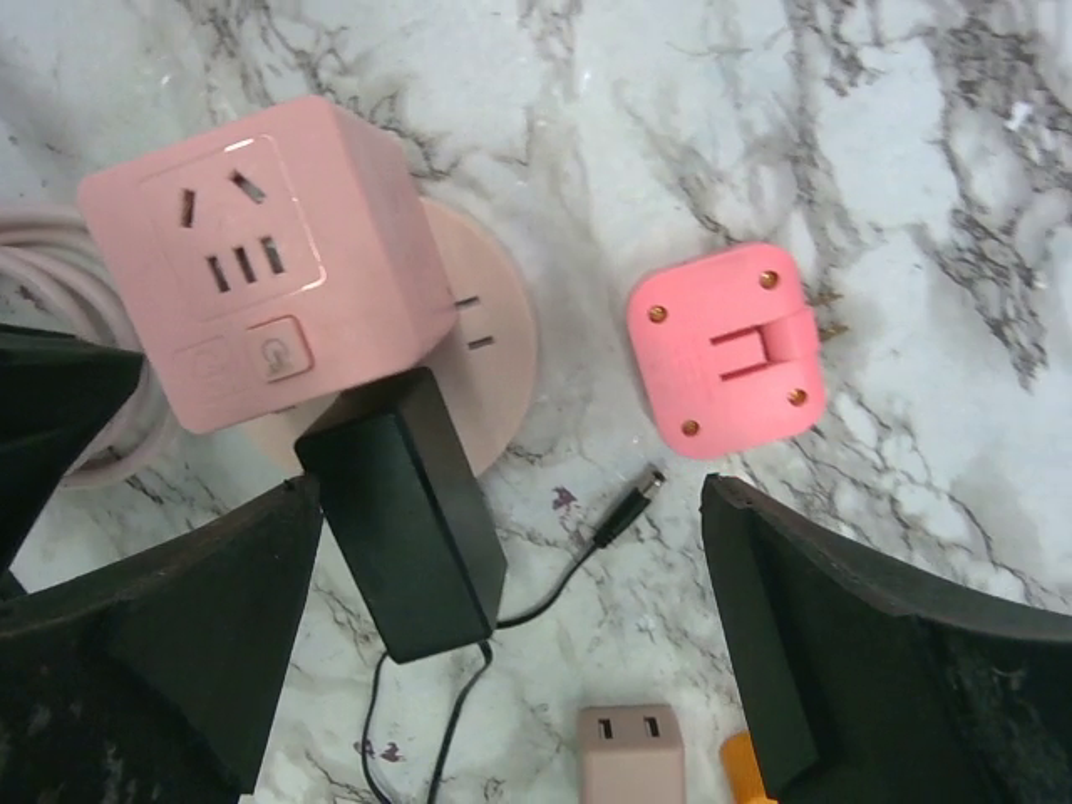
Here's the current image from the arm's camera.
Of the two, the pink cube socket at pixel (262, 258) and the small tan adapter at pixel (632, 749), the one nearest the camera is the pink cube socket.
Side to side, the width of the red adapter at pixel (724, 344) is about six centimetres.
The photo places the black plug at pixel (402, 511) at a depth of seventeen centimetres.
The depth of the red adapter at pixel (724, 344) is twenty-one centimetres.
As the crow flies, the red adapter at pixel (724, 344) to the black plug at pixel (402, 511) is eleven centimetres.
